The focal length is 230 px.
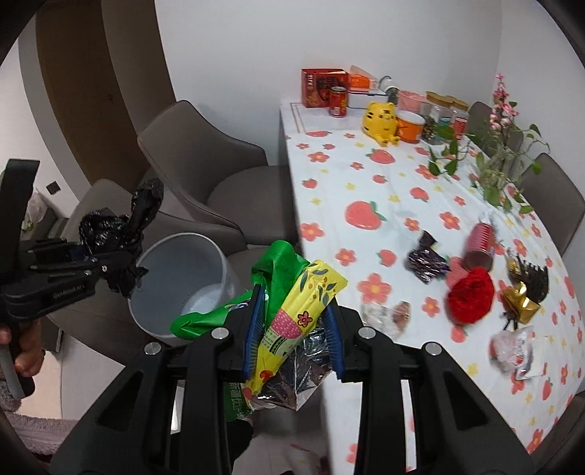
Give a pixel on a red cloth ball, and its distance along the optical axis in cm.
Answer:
[469, 296], 24.9 cm

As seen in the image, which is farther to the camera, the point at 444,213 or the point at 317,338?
the point at 444,213

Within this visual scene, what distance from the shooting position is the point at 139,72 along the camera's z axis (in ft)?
4.983

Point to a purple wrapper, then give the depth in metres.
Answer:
(424, 259), 0.328 metres

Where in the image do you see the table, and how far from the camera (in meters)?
(384,190), 0.477 meters

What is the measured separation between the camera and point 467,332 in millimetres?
261

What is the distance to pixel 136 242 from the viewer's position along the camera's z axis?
0.186 m

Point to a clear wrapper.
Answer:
(387, 314)

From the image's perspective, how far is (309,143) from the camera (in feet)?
2.040

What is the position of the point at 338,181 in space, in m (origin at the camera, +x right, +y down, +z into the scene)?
(0.106, -0.125, 0.503)

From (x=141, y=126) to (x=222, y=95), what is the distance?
1.822 metres

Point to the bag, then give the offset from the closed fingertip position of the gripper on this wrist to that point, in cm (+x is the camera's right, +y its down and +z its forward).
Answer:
(113, 234), offset (-17.3, -3.7, 3.6)

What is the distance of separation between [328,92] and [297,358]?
0.927 m

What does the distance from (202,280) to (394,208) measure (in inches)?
21.15

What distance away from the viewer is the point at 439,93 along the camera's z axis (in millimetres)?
821

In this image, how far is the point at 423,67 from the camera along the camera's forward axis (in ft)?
2.373

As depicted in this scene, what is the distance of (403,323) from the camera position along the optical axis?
26.3cm

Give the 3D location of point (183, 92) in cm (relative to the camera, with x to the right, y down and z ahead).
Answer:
(-48.1, -63.4, 76.5)

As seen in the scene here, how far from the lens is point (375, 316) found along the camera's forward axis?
0.284 meters

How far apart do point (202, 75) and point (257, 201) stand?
2.041ft

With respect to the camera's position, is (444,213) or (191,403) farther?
(444,213)

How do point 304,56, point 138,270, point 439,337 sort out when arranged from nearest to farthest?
point 138,270 → point 439,337 → point 304,56

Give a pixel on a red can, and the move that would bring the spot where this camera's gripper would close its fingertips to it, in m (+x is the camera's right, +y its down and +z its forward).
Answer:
(479, 244), offset (0.332, -0.019, 0.168)
